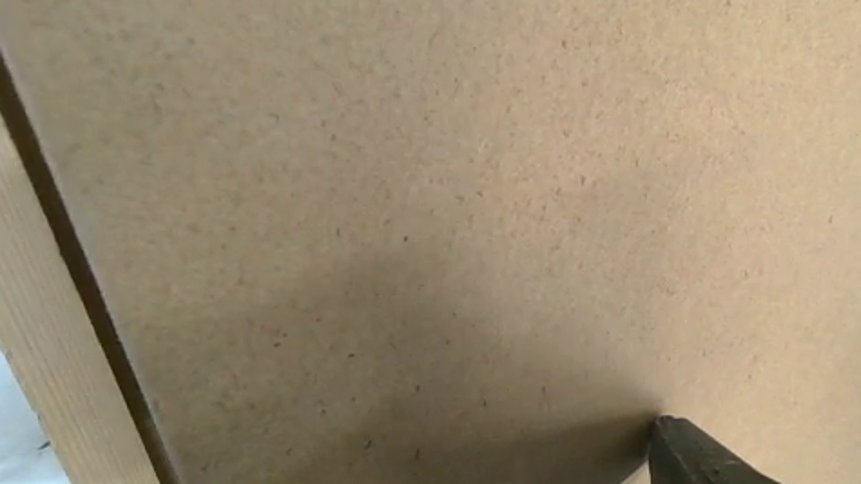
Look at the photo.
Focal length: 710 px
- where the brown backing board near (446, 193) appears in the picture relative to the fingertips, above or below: above
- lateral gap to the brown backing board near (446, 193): 0.6 centimetres to the left
